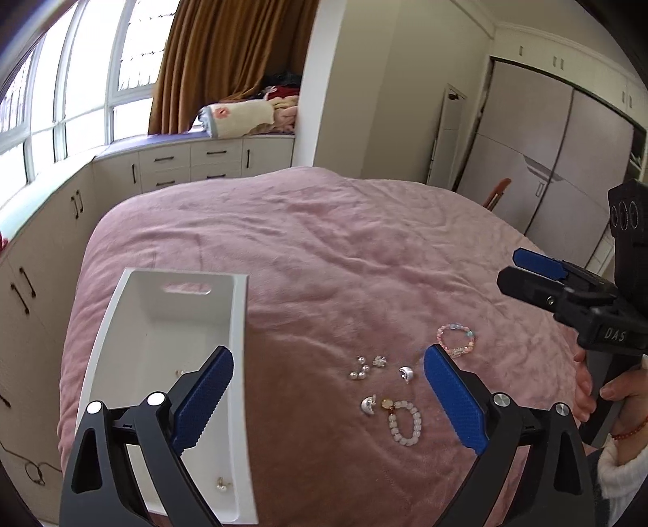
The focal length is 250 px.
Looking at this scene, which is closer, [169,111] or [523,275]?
[523,275]

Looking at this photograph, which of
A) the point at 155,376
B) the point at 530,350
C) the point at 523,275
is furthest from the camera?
the point at 530,350

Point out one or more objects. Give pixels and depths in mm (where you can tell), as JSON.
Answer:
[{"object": "pink bedspread", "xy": [324, 243], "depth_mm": 572}, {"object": "white box", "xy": [170, 324], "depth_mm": 335}, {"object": "white bead bracelet", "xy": [405, 424]}, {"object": "wardrobe", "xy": [547, 162]}, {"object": "pink bead bracelet", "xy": [456, 339]}]

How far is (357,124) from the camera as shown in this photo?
1348 mm

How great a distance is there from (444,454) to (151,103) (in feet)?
8.199

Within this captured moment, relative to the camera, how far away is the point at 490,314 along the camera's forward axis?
43.8 centimetres

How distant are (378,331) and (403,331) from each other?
4.6 centimetres

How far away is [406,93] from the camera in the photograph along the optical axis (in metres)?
1.413

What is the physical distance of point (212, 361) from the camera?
0.094 m

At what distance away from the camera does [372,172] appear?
1.786m

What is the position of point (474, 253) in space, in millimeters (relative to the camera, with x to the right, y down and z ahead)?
(499, -91, 736)

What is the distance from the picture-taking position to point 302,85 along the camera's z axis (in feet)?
4.299

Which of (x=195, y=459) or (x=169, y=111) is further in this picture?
(x=169, y=111)

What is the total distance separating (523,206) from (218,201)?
7.962ft

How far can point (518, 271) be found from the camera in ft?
0.397

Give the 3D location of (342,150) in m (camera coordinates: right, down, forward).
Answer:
(0.100, -0.826, 1.439)

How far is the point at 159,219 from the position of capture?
0.512 metres

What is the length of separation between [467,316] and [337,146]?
1.343 metres
